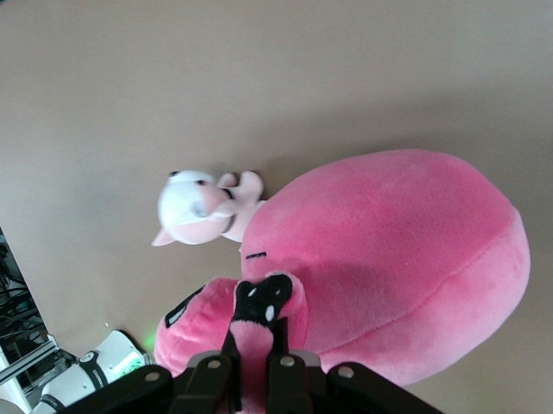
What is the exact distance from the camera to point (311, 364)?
0.403ft

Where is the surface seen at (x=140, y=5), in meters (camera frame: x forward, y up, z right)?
(0.617, 0.357, -0.240)

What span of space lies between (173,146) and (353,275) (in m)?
0.597

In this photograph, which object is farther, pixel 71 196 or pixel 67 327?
pixel 67 327

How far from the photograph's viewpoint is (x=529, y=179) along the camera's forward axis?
1.290 feet

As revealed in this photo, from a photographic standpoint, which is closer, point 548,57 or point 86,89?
point 548,57

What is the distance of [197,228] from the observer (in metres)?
0.499

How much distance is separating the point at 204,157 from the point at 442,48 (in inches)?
16.89

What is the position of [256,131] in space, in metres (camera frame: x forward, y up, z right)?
(0.576, 0.124, -0.033)

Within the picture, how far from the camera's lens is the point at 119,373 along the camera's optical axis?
104.2 cm

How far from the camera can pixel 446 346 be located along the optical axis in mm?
174

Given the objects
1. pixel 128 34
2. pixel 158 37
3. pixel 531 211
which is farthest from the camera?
pixel 128 34

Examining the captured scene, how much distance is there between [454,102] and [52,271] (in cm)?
140.5

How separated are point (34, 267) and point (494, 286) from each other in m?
1.620

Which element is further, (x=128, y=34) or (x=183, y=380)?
(x=128, y=34)

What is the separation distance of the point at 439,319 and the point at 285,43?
44.0cm

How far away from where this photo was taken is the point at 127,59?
2.243ft

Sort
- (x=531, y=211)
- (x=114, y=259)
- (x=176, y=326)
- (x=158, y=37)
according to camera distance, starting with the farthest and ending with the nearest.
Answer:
1. (x=114, y=259)
2. (x=158, y=37)
3. (x=531, y=211)
4. (x=176, y=326)

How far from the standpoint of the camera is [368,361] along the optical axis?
16.4 centimetres

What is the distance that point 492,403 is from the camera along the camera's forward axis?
1.698 feet

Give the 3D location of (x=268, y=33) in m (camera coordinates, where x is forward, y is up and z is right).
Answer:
(0.504, 0.252, -0.011)

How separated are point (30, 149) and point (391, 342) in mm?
1203

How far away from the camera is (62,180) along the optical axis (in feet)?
3.270
